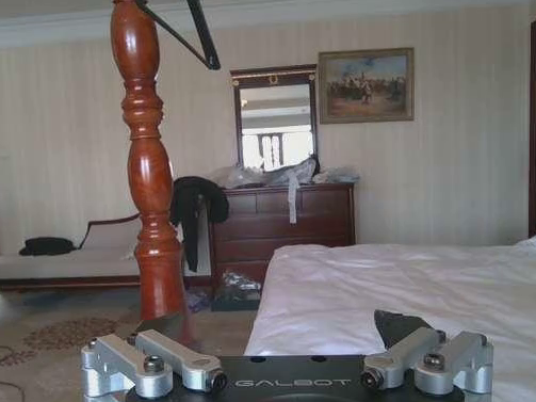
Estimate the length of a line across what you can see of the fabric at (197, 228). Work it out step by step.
Actual span ≈ 70.6 cm
Edges: (192, 270), (204, 178)
Apparent span = √((204 - 192)² + (270 - 178)²) = 93 px
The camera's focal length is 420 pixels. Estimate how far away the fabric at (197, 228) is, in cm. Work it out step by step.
Depth = focal length · actual span / apparent span = 420 · 70.6 / 93 = 318.8 cm
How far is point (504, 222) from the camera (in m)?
3.675
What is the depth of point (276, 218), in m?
3.326
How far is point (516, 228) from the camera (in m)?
3.672
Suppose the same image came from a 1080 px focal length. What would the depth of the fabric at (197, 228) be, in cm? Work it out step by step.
Depth = focal length · actual span / apparent span = 1080 · 70.6 / 93 = 819.9 cm
